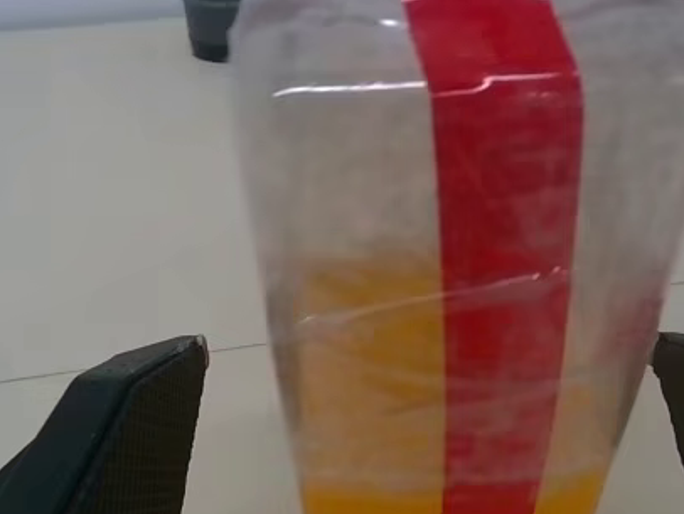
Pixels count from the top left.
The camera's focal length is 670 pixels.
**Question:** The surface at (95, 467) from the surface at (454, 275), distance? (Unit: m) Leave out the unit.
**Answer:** 0.039

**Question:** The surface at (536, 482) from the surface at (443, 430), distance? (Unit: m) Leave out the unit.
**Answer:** 0.014

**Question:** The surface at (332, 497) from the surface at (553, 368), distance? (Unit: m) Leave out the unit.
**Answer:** 0.030

